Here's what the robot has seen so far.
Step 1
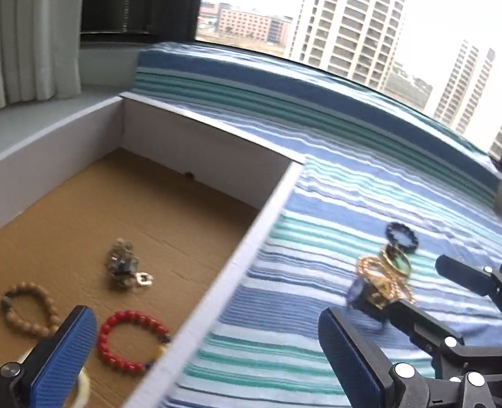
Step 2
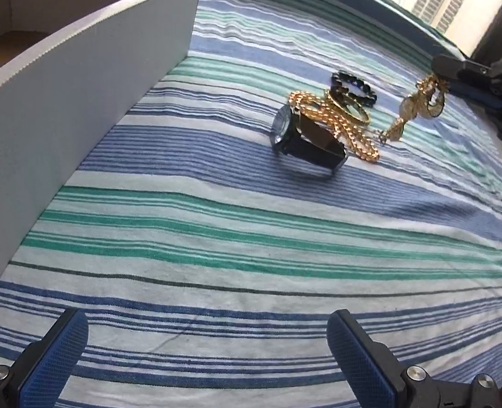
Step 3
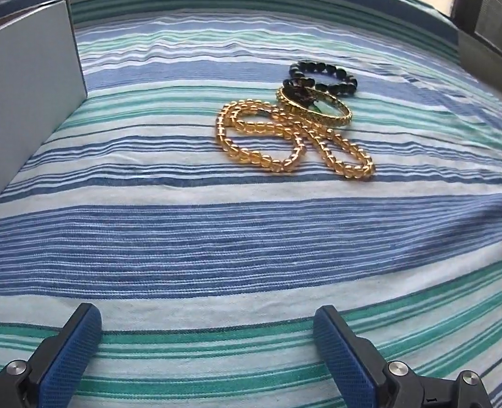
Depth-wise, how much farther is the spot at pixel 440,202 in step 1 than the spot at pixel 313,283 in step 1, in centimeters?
29.9 centimetres
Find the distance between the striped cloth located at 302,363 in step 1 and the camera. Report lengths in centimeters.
26.5 centimetres
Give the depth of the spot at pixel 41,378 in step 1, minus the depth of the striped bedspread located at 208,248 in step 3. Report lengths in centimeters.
-8.2 centimetres
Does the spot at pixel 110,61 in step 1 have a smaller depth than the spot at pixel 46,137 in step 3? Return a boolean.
False
